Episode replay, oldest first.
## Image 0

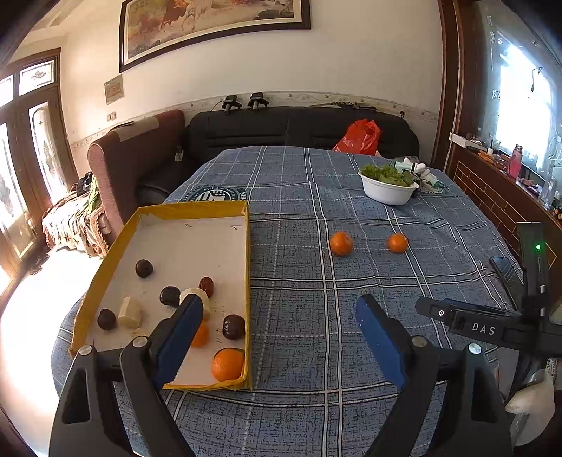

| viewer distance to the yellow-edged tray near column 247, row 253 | 281 mm. |
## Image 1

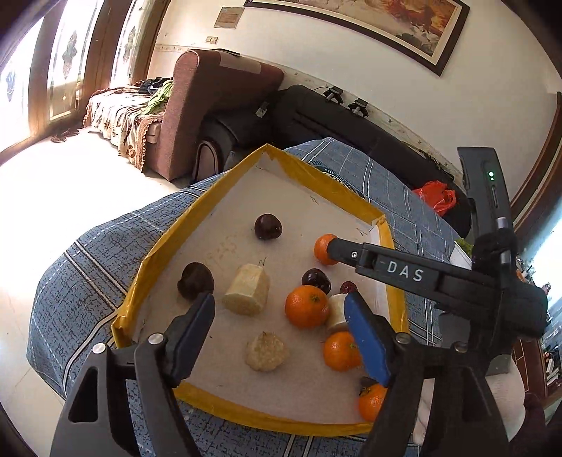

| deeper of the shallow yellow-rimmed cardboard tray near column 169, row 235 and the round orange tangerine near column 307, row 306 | The round orange tangerine. |
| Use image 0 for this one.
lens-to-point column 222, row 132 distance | 1465 mm. |
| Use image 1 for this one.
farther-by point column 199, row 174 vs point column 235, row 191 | 1100 mm. |
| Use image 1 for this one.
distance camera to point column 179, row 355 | 65 mm. |
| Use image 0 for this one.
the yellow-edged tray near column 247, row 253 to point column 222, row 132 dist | 1489 mm. |
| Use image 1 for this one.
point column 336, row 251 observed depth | 177 mm. |
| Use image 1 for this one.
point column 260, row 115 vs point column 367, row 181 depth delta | 847 mm. |
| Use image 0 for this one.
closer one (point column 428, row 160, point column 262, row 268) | Point column 262, row 268. |
